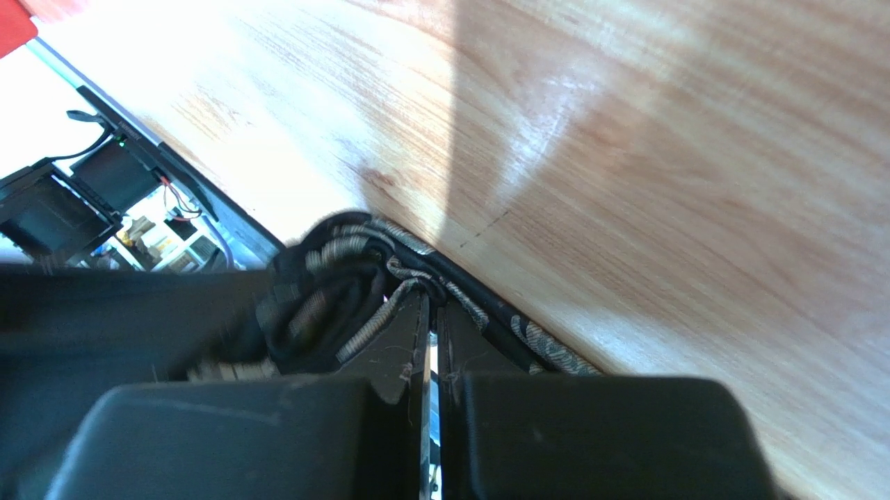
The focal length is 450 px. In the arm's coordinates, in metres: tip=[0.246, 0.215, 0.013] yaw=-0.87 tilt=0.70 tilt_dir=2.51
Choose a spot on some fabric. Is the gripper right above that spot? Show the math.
Fabric: at (348, 275)
Spot straight below the gripper: (449, 286)
Gap right in the picture ≈ -0.027 m
Gap up in the picture ≈ 0.007 m
Picture right, in the arm's axes = (cos(yaw), sin(yaw)) = (cos(-0.87), sin(-0.87)) = (0.645, -0.764)
Picture up, in the arm's axes = (-sin(yaw), cos(yaw)) = (0.764, 0.645)
Move = gap right * picture right + gap up * picture up = -0.027 * (0.645, -0.764) + 0.007 * (0.764, 0.645) = (-0.012, 0.025) m
New position = tip + move = (0.246, 0.215) + (-0.012, 0.025) = (0.234, 0.240) m
Length of the move = sqrt((-0.012)^2 + 0.025^2) = 0.028 m
Lined up (within 0.02 m)? 0.028 >= 0.02, so no
